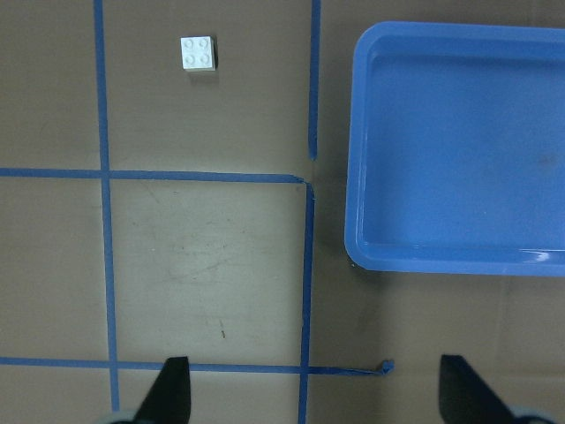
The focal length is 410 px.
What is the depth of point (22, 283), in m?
0.50
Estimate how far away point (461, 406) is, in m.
0.13
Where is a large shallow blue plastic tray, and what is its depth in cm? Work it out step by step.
Position in the image: (455, 180)
Edges: (454, 272), (462, 24)
Size in pixels = √((462 − 454)² + (272 − 24)²) = 248 px
True size ≈ 26.4 cm
Depth = focal length × true size / size in pixels = 410 × 26.4 / 248 = 43.6 cm
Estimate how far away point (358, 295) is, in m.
0.50
